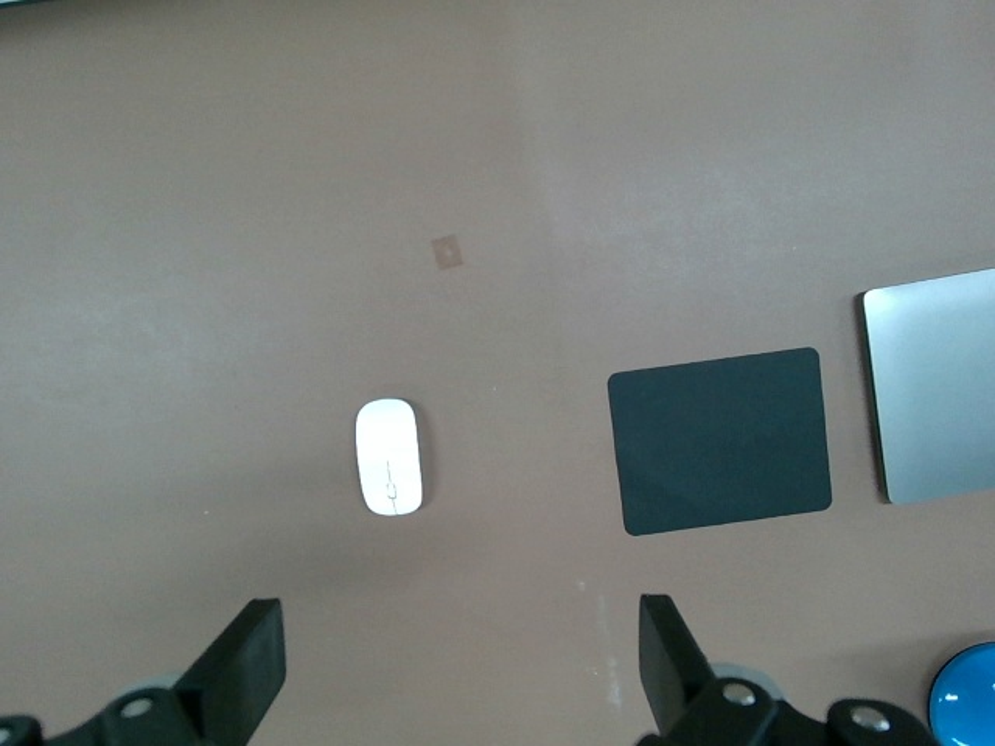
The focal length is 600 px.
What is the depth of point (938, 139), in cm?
56.0
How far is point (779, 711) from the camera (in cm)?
10.1
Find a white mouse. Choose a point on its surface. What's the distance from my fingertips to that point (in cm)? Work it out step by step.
Where the fingertips would meet: pixel (464, 607), depth ≈ 16.4 cm
White mouse: pixel (389, 459), depth ≈ 57.6 cm
Ahead = object depth - fingertip depth = 57.6 - 16.4 = 41.2 cm
Right of the fingertips ≈ -9.7 cm
Down from the fingertips ≈ 1.4 cm
Total distance = sqrt(ahead^2 + right^2 + down^2) = sqrt(41.2^2 + (-9.7)^2 + 1.4^2) = 42.3 cm
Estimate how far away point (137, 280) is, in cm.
56.8
